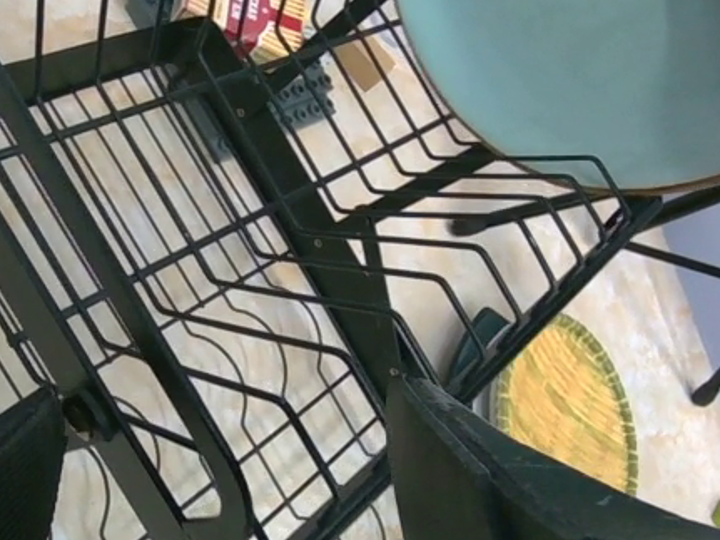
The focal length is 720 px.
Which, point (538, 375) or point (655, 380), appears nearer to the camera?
point (538, 375)

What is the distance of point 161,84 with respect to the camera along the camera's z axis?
1.553 feet

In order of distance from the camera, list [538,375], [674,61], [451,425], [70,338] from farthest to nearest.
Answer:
[538,375]
[674,61]
[70,338]
[451,425]

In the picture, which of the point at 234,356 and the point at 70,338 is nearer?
the point at 70,338

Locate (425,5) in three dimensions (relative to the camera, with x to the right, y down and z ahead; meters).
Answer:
(0.026, -0.113, 0.324)

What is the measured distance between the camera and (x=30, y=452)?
111mm

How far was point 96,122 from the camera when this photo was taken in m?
0.398

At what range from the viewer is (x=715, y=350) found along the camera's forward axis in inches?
33.97

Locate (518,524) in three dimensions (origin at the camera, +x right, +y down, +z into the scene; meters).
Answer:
(0.018, 0.030, 0.087)

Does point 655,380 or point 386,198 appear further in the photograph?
point 655,380

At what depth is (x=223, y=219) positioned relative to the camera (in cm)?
48.0

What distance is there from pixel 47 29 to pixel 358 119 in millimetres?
260

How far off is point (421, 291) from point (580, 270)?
31.6 cm

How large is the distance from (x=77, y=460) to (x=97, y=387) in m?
0.257

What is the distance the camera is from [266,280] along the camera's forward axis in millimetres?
475

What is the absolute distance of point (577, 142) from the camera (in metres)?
0.306

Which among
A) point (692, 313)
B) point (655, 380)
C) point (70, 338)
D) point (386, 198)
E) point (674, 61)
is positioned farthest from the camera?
point (692, 313)

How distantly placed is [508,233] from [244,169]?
0.945 ft

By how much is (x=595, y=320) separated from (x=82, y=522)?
536 millimetres

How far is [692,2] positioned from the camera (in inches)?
10.43

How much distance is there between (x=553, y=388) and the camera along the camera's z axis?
0.575 metres

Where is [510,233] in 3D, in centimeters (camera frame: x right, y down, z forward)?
(13.3, -3.3, 69.5)

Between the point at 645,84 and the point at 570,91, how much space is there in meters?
0.027
